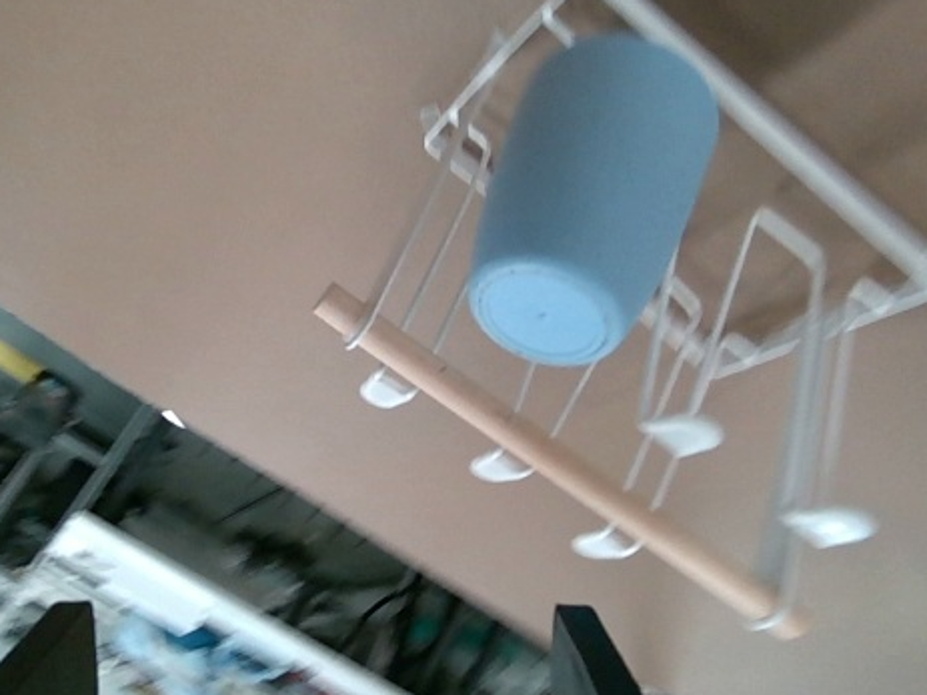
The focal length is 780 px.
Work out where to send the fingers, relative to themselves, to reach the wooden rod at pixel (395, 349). 1.8 centimeters right, then 5.4 centimeters up, then 12.5 centimeters forward
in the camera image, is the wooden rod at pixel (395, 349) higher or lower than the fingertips higher
